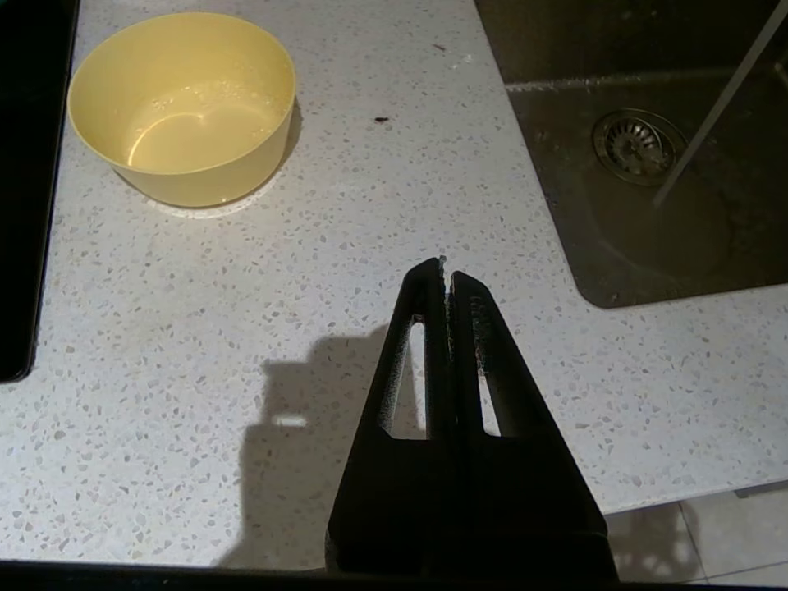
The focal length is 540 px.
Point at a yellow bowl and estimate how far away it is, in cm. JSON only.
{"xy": [183, 106], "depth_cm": 34.8}
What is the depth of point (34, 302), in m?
0.283
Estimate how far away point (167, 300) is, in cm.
29.3
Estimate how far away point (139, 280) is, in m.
0.297
